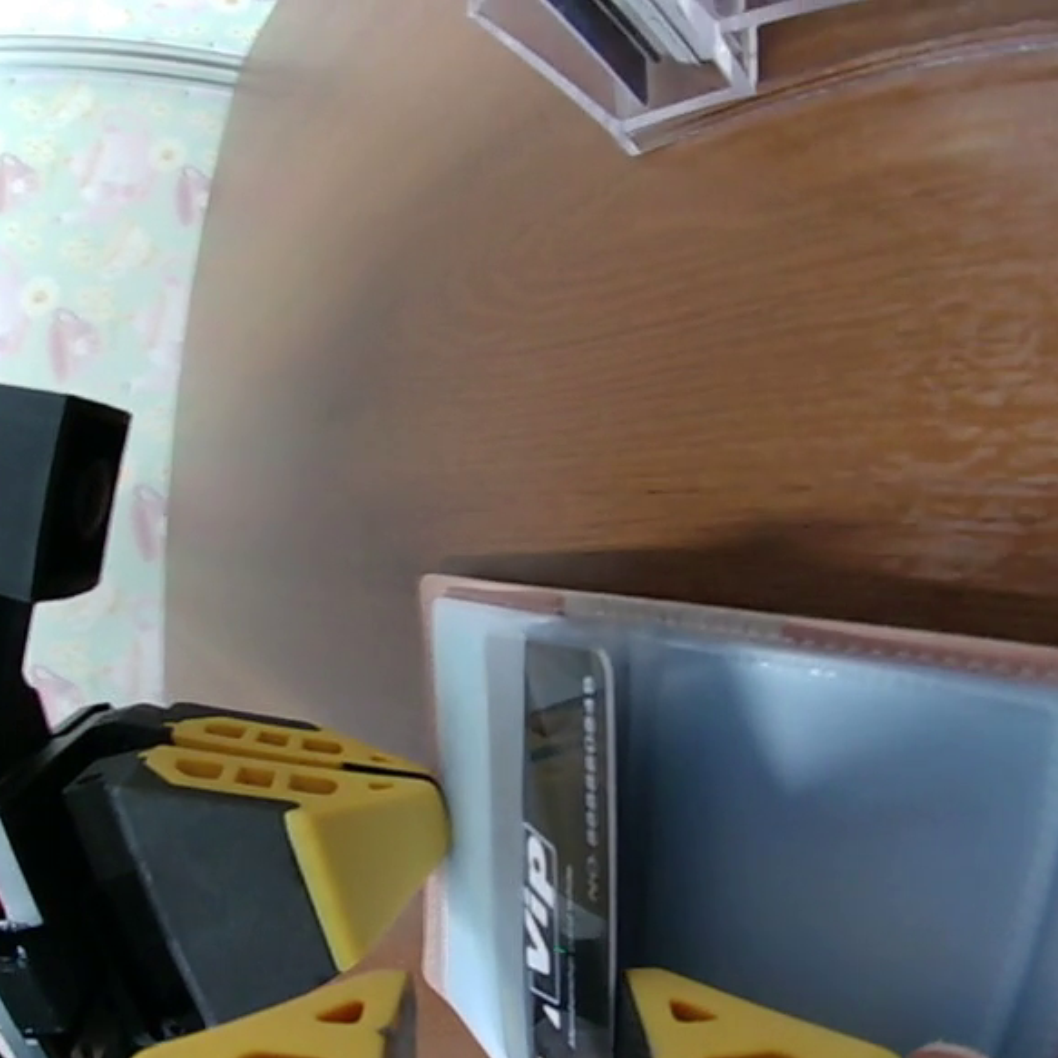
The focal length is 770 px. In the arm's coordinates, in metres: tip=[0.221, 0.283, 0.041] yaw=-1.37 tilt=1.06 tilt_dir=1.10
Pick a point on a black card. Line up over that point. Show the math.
Black card: pixel (570, 960)
Spot straight below the gripper: (698, 933)
Error right in the picture: about -0.009 m
Error up in the picture: about -0.002 m
Picture right, in the arm's axes = (cos(yaw), sin(yaw)) = (cos(-1.37), sin(-1.37)) = (0.199, -0.980)
Picture up, in the arm's axes = (-sin(yaw), cos(yaw)) = (0.980, 0.199)
Move = error right * picture right + error up * picture up = -0.009 * (0.199, -0.980) + (-0.002) * (0.980, 0.199) = (-0.004, 0.008) m
Goal = tip + move = (0.221, 0.283) + (-0.004, 0.008) = (0.217, 0.291) m
Distance to move = sqrt((-0.004)^2 + 0.008^2) = 0.009 m
Lined up already (within 0.02 m)? 0.009 < 0.02, so yes
